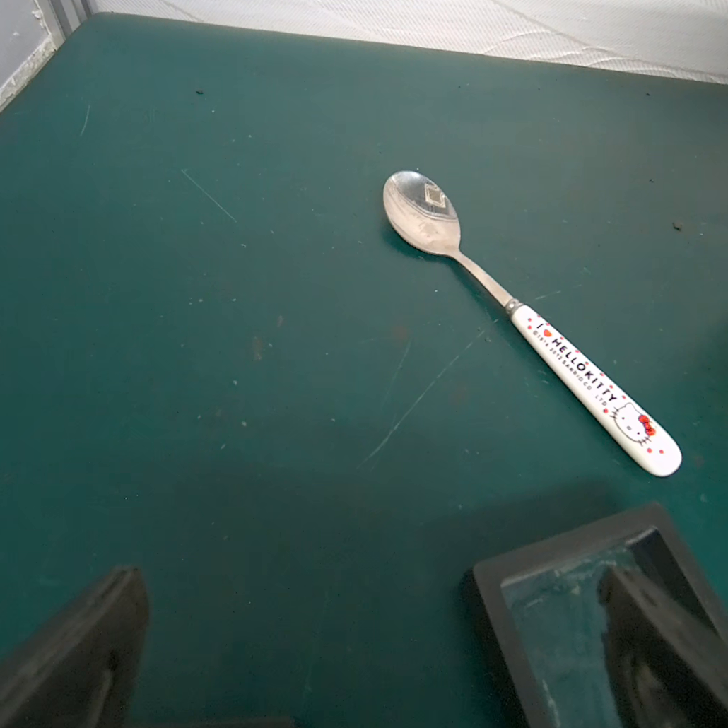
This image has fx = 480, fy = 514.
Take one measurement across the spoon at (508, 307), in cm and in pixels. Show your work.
Physical size ~ 17.1 cm
Edges: (388, 178), (665, 476)
Size in the image = sqrt((665 - 388)**2 + (476 - 178)**2) = 407 px
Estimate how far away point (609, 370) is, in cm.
20.2
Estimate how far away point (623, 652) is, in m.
0.089
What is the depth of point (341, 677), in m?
0.135
